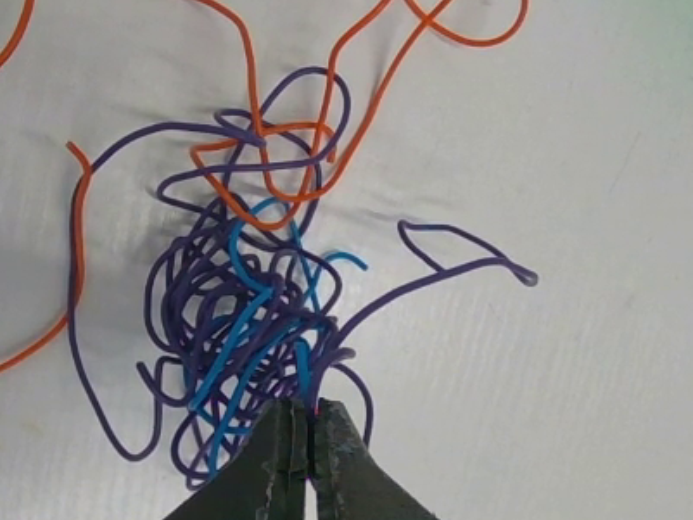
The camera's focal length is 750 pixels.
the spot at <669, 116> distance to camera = 28 centimetres.
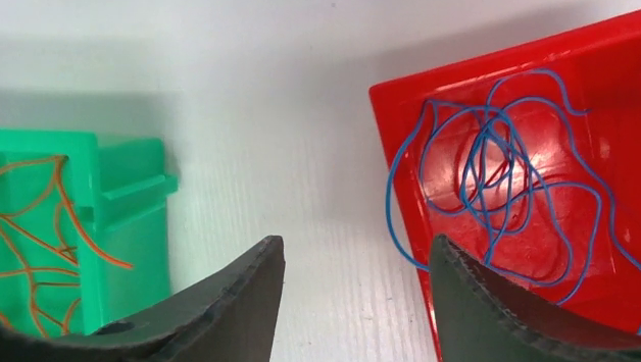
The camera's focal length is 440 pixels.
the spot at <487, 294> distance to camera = 9 centimetres.
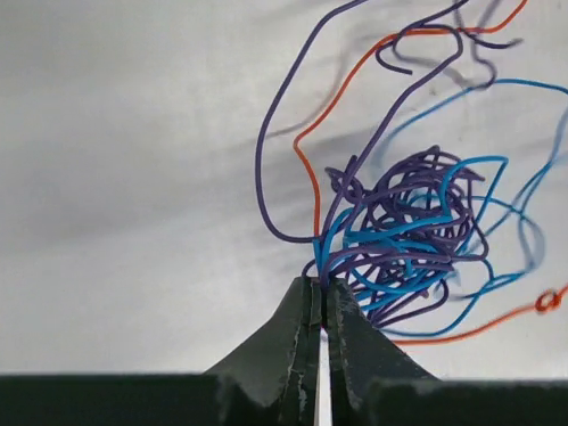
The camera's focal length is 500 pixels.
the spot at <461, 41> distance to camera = 23 centimetres.
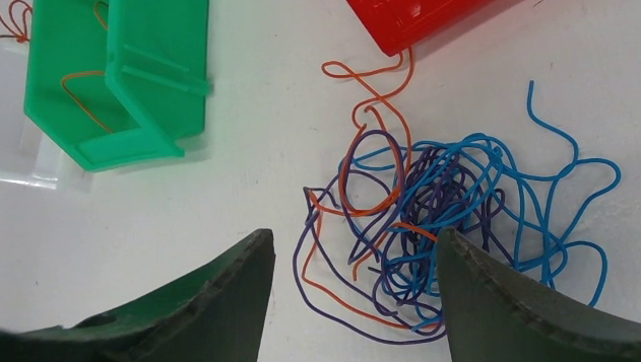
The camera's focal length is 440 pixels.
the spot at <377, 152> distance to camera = 26 centimetres.
